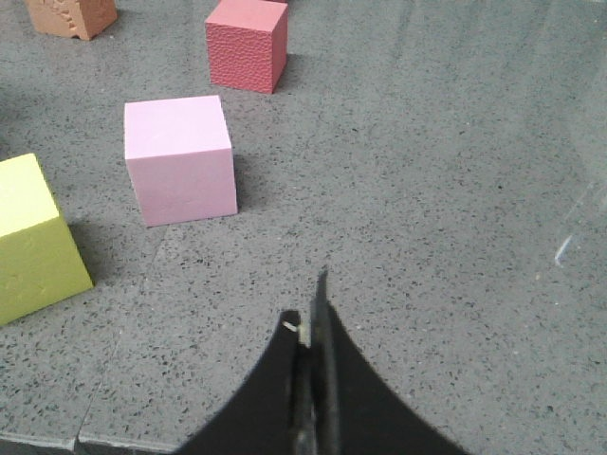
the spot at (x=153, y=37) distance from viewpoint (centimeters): 50.7
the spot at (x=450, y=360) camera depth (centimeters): 26.0
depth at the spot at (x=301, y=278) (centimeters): 29.4
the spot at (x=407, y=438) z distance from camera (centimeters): 6.4
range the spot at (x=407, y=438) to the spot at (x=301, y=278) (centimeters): 23.0
